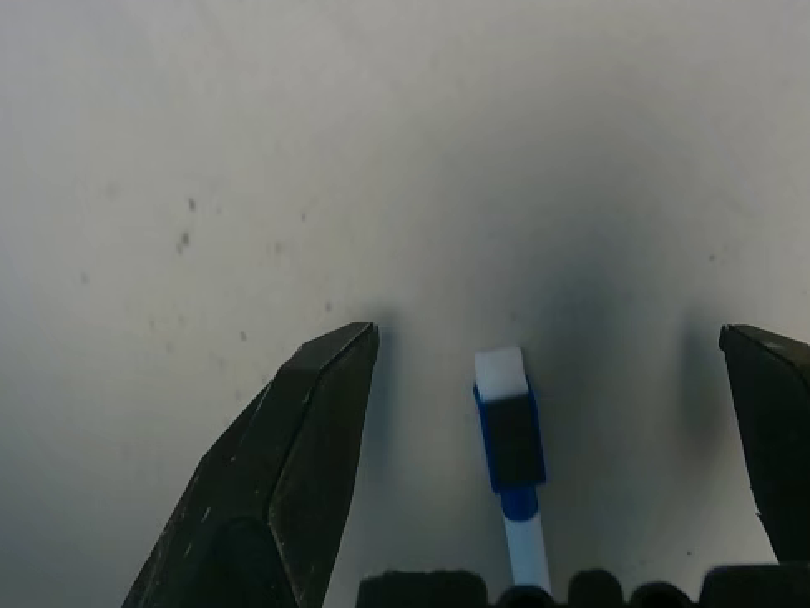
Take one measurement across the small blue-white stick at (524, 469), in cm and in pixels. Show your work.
Physical span ~ 1.3 cm
Opposite edges: (490, 476), (544, 466)
Span in the image = sqrt((544 - 490)**2 + (476 - 466)**2) = 55 px
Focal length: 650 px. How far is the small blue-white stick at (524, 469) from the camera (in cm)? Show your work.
Distance from the camera = focal length * physical span / span in the image = 650 * 1.3 / 55 = 15.4 cm
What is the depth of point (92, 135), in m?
0.13
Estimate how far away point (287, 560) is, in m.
0.08
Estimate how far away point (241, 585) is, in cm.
7.7
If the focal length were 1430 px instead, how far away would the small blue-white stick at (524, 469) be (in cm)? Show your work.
Distance from the camera = focal length * physical span / span in the image = 1430 * 1.3 / 55 = 33.8 cm
